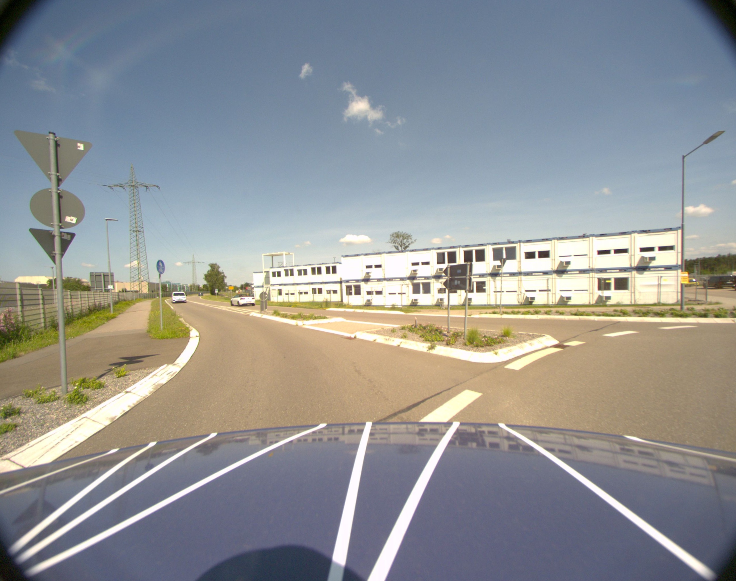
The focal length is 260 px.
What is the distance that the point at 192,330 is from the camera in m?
11.6

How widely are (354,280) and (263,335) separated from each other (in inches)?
723

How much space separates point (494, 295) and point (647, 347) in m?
16.9

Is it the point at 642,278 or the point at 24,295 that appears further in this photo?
the point at 642,278

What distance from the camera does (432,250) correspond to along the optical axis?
24691mm

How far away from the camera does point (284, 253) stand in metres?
44.3

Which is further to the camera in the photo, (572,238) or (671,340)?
(572,238)

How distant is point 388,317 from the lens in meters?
15.2

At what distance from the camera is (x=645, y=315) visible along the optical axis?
12.0 metres

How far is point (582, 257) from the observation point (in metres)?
20.4

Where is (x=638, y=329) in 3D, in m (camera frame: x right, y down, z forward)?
(9.52, 1.27, 9.16)

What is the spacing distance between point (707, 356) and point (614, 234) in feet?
62.2

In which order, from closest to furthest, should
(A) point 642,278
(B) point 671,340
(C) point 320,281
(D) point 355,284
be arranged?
1. (B) point 671,340
2. (A) point 642,278
3. (D) point 355,284
4. (C) point 320,281

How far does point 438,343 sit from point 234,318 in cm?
1449

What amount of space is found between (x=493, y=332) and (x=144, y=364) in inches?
405

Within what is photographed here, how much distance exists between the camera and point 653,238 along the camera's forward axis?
61.7 ft

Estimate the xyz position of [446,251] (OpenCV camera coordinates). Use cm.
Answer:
(724, -394, 2422)

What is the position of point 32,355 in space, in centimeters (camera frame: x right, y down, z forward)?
(-987, 182, 758)

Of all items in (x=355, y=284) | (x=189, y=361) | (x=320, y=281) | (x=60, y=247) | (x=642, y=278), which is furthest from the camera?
(x=320, y=281)

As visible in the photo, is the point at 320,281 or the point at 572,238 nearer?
the point at 572,238

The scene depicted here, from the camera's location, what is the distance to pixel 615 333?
27.9 ft

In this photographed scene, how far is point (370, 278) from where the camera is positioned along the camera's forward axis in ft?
89.4

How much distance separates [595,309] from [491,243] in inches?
359
